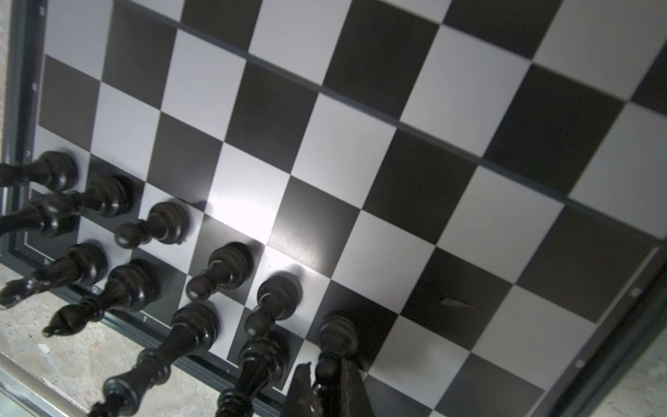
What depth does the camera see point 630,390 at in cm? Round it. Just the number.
11

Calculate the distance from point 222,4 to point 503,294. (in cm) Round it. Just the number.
13

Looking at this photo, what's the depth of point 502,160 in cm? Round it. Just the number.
9

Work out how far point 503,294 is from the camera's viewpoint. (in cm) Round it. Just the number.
10

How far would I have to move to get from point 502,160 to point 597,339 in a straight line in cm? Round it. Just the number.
6

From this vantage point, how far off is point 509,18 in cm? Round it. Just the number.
8

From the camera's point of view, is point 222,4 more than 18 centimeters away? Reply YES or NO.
NO

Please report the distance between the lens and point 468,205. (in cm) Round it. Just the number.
9

